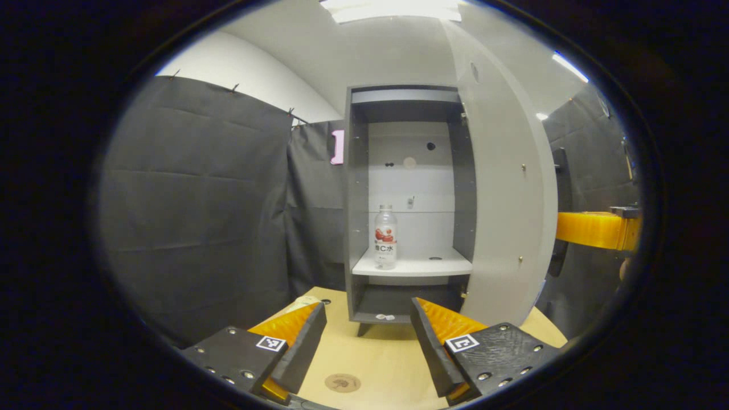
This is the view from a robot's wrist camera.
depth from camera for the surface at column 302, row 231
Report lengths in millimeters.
approximately 1156 mm
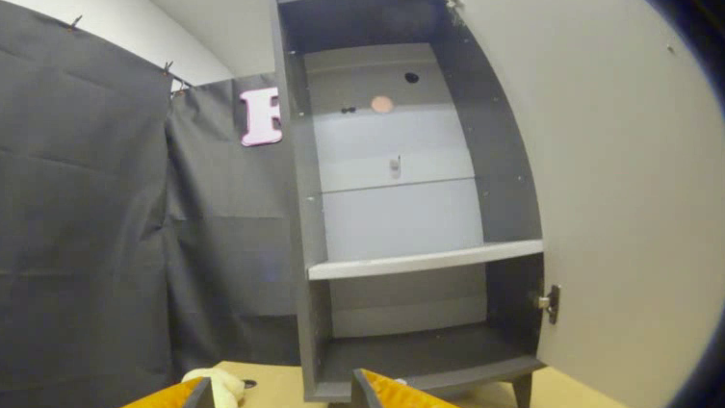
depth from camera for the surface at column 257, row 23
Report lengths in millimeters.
approximately 2323 mm
